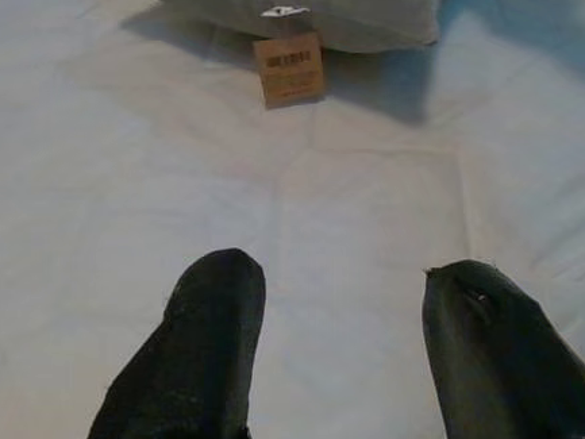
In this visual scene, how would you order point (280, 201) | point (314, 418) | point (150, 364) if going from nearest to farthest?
point (150, 364) < point (314, 418) < point (280, 201)

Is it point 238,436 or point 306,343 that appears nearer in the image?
point 238,436

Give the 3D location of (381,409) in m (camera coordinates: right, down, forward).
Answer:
(0.042, 0.089, 0.255)

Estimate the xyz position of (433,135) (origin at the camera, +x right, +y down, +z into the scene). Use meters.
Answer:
(0.089, -0.053, 0.350)

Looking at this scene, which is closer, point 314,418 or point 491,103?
point 314,418

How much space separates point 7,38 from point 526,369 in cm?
51.9

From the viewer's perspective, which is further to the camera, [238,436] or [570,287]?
[570,287]

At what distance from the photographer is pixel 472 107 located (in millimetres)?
361

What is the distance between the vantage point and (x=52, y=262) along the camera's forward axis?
0.32m

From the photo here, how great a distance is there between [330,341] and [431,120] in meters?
0.17

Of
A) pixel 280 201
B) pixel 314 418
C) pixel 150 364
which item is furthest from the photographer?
pixel 280 201

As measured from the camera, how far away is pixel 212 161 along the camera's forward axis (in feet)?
1.18

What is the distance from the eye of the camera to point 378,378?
0.864ft

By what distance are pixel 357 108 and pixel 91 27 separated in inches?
9.81

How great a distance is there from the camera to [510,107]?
358 mm

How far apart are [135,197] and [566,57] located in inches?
12.08

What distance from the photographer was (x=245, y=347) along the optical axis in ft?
0.25

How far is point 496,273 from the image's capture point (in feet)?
0.29

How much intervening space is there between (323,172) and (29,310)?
18.8cm

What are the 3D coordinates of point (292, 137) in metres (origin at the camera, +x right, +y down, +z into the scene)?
(0.000, -0.054, 0.363)

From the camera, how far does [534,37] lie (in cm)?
39.6

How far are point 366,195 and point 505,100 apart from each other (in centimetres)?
12.0

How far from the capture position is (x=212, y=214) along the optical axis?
0.33 metres
